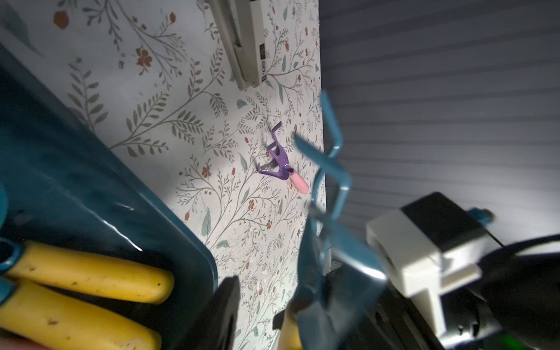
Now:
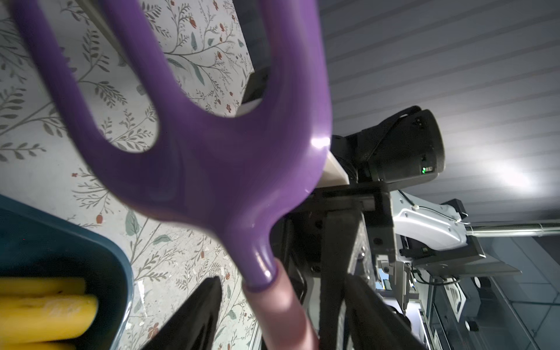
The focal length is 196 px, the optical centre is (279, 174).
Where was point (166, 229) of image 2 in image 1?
[228, 235]
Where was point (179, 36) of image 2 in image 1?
[275, 57]
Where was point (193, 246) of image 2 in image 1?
[243, 256]
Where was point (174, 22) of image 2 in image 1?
[275, 44]
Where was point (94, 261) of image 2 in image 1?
[185, 260]
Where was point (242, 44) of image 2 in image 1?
[317, 69]
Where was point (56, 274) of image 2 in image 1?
[151, 261]
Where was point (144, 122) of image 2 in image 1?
[235, 133]
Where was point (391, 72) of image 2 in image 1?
[466, 128]
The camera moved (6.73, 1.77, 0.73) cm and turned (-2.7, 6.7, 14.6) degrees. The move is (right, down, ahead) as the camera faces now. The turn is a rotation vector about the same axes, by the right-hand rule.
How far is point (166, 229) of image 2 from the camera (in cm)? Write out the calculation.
Same point in image 1: (228, 235)
Lens distortion: small
Corrected for the turn = (228, 235) rotated by (2.7, -6.7, -14.6) degrees = (220, 241)
Disparity in x = 220 - 166 = 54 px
Pixels from centre = 220 - 279 = -59 px
Depth = (focal length * move right - pixels from centre * move ahead) / disparity = (196 * 6.73 - (-59) * 0.73) / 54 = (1319.08 - (-43.07)) / 54 = 1362.15 / 54 = 25.2 cm
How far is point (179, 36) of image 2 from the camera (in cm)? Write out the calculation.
Same point in image 1: (275, 57)
Lens distortion: small, but non-square pixels can throw off triangulation
Estimated depth ~ 31.7 cm
